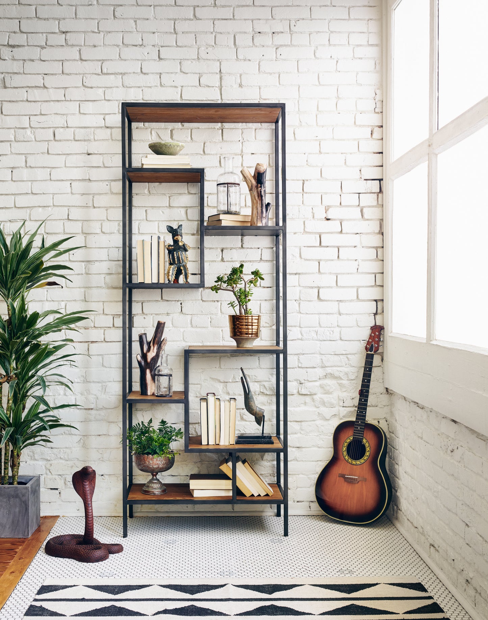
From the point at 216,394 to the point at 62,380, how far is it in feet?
2.57

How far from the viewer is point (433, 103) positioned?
2002 mm

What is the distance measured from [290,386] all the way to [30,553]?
1381mm

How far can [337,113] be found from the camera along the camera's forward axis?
262 cm

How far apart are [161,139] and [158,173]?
0.31 m

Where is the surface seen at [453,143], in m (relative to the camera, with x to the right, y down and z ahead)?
(0.76, -0.60, 1.87)

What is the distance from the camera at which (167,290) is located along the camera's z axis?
2605mm

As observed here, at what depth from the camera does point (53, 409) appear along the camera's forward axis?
7.62 feet

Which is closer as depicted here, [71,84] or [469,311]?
[469,311]

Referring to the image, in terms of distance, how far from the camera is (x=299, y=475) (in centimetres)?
263

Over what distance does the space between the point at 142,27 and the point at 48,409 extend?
75.4 inches

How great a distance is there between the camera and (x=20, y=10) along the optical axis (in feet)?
8.41

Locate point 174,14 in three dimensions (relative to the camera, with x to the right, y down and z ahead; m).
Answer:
(-0.35, -1.48, 2.57)

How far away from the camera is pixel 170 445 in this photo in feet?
8.52

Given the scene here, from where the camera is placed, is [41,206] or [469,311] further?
[41,206]

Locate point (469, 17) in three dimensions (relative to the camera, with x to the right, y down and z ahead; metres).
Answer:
(0.77, -1.00, 1.75)

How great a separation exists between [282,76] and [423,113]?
0.79 metres

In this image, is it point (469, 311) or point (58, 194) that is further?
point (58, 194)

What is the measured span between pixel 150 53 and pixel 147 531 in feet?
7.64

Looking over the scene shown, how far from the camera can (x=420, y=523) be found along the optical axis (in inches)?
86.6

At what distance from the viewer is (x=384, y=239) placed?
2615 millimetres
